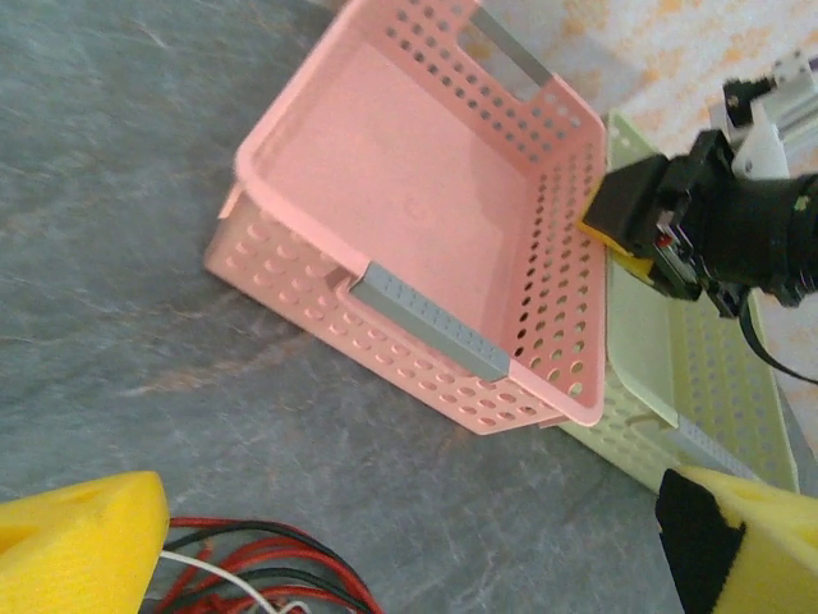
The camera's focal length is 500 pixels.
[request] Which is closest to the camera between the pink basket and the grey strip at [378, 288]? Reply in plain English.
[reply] I'd say the grey strip.
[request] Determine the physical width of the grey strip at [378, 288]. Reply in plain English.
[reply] 1.6cm or so.
